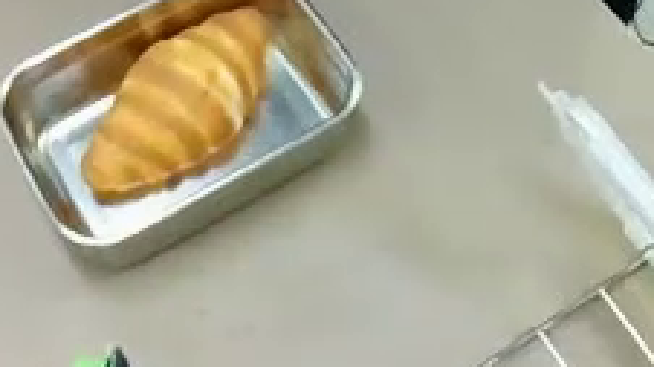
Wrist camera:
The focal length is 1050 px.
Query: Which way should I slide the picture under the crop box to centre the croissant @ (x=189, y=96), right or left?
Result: Right.
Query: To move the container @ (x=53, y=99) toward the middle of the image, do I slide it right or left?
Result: Right.
